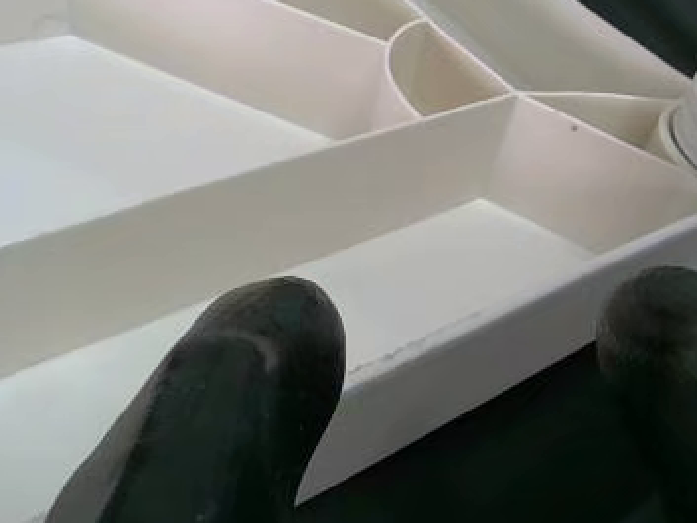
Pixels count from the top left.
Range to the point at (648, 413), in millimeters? 78mm or so.
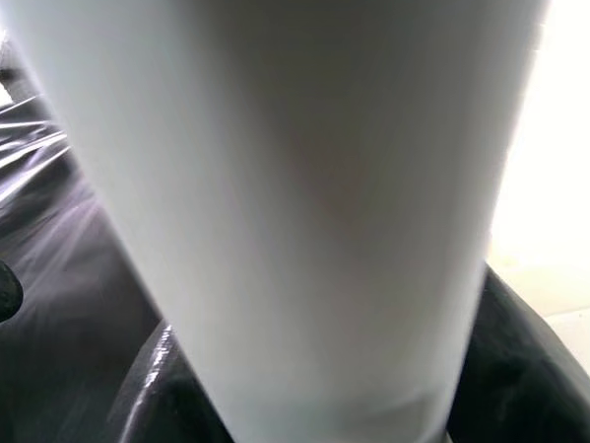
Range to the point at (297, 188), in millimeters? 47mm or so.
